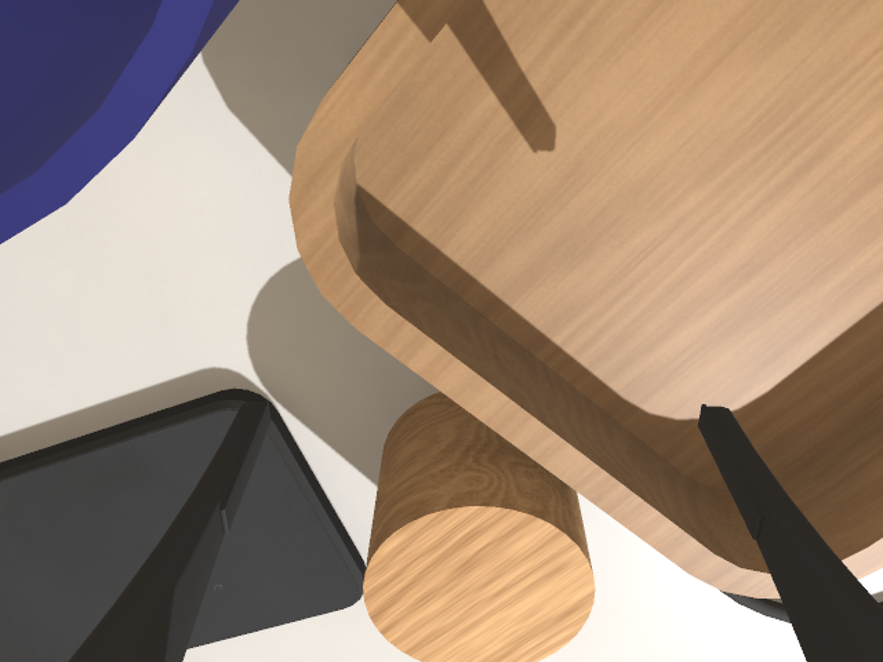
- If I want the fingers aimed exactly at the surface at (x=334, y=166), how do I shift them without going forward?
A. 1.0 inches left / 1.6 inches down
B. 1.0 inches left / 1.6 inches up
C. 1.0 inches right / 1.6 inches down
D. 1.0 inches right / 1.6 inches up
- B
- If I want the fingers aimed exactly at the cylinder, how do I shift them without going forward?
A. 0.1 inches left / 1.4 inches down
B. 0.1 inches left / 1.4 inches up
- A
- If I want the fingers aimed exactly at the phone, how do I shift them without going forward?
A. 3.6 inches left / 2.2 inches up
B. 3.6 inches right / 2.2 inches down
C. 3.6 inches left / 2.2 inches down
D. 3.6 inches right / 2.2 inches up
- C
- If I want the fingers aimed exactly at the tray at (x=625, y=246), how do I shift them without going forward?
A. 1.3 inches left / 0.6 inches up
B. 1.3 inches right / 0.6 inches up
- B
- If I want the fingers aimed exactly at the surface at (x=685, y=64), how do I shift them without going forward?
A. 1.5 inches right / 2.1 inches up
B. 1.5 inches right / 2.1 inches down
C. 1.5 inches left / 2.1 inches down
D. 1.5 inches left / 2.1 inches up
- A
